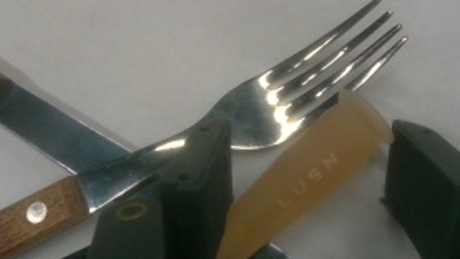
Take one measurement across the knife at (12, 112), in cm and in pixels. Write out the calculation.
Physical span: about 1.3 cm
Opposite edges: (5, 125), (26, 91)
Apparent span = sqrt((26 - 5)^2 + (125 - 91)^2) = 40 px
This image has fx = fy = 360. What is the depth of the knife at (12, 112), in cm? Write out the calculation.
Depth = focal length * physical span / apparent span = 360 * 1.3 / 40 = 11.7 cm
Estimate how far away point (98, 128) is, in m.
0.121
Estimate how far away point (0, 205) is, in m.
0.115
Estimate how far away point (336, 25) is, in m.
0.126
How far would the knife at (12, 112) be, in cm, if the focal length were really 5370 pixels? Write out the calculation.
Depth = focal length * physical span / apparent span = 5370 * 1.3 / 40 = 174.5 cm
